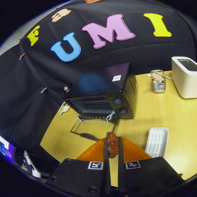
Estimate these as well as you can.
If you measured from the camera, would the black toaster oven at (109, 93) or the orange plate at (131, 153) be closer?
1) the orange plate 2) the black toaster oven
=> 1)
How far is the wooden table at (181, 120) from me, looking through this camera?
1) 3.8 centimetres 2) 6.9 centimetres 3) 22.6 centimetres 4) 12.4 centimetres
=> 3)
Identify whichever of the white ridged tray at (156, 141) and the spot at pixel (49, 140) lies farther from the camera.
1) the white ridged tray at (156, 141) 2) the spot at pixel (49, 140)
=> 2)
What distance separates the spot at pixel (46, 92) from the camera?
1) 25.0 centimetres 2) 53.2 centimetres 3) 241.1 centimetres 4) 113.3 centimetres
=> 4)
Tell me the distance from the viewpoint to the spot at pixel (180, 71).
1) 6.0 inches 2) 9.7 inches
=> 2)
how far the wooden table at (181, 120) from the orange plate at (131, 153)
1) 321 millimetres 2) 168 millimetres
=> 1)
